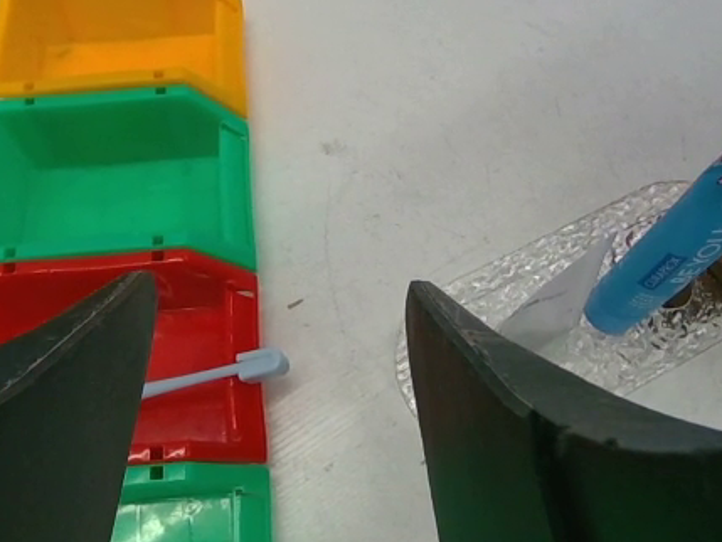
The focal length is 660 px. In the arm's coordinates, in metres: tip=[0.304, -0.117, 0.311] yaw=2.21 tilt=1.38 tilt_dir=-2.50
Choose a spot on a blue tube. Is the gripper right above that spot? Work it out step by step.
Blue tube: pixel (697, 229)
Going straight down, the gripper lands at: (298, 470)
Error right in the image ≈ 0.169 m
Error up in the image ≈ 0.071 m
Image right, in the arm's axes = (cos(yaw), sin(yaw)) = (cos(2.21), sin(2.21)) = (-0.597, 0.803)
Image up, in the arm's axes = (-sin(yaw), cos(yaw)) = (-0.803, -0.597)
Move = error right × image right + error up × image up = 0.169 × (-0.597, 0.803) + 0.071 × (-0.803, -0.597) = (-0.158, 0.093) m
Target = tip + move = (0.304, -0.117) + (-0.158, 0.093) = (0.146, -0.024) m
Length of the move = √((-0.158)² + 0.093²) = 0.183 m
Lined up (within 0.02 m)? 0.183 ≥ 0.02, so no
